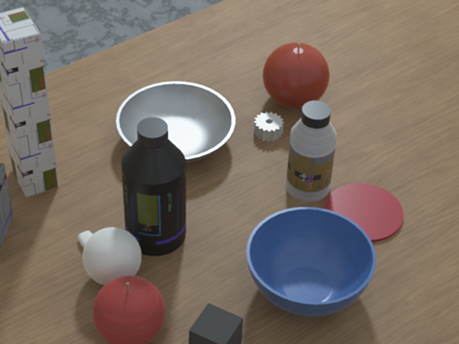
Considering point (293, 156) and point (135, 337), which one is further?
point (293, 156)

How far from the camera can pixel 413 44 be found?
52.90 inches

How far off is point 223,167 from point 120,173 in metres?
0.116

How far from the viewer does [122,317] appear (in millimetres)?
942

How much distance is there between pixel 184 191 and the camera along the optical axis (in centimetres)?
103.5

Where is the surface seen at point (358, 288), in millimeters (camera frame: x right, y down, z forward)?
(123, 110, 977)

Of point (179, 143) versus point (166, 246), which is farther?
point (179, 143)

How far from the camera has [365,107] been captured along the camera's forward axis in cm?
124.9

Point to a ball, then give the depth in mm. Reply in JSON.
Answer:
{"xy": [111, 255], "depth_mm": 998}

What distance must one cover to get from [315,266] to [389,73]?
0.346 meters

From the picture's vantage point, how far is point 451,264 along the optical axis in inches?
42.21

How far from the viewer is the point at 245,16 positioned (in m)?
1.377

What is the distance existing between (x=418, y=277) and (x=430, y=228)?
2.84 inches

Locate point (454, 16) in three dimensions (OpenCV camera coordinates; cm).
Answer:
(30.3, -21.0, 139.2)

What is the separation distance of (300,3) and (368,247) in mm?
491

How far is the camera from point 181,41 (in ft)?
4.375

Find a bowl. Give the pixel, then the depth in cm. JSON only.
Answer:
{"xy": [310, 260], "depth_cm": 106.3}

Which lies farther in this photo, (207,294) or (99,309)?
(207,294)

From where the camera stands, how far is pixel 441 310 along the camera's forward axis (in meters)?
1.027
